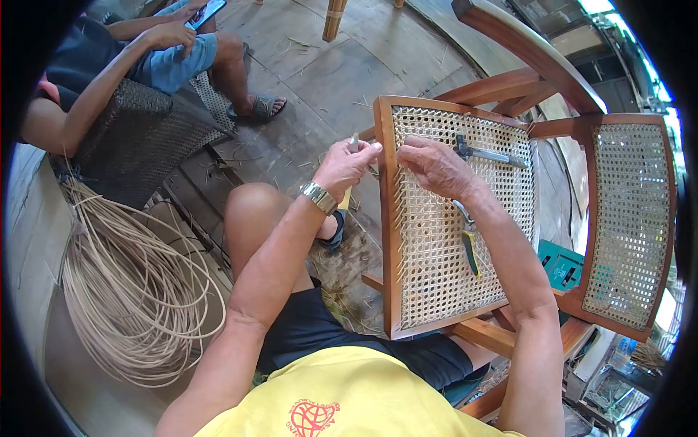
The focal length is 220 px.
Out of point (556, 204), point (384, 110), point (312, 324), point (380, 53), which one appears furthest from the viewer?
point (556, 204)

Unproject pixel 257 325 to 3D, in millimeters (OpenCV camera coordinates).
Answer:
(-138, 142, 291)

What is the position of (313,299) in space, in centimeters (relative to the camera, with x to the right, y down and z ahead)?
(-7.6, 14.5, 44.6)

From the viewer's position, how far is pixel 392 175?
392 mm

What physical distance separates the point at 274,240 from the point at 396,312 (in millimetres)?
285

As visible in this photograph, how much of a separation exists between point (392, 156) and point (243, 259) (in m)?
0.314

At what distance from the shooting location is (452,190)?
0.314m

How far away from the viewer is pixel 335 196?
0.332m

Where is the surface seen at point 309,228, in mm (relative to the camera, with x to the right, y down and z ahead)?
(-58, -1, 320)

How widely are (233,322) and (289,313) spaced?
0.172 metres

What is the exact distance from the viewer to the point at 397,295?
0.426m

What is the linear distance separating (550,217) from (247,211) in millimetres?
1517

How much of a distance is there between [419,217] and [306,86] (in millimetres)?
712

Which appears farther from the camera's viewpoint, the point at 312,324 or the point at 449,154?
the point at 312,324

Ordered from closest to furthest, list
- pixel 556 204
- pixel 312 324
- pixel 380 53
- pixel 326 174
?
1. pixel 326 174
2. pixel 312 324
3. pixel 380 53
4. pixel 556 204

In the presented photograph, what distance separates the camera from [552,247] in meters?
0.873

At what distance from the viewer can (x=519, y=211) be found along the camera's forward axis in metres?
0.451

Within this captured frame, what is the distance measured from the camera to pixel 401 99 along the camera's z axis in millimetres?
375

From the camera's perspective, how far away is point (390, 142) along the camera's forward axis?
0.384 meters

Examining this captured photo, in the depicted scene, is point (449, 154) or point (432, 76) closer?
point (449, 154)

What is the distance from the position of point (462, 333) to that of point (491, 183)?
0.363 m

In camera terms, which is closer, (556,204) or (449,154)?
(449,154)

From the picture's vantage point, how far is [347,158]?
316 millimetres
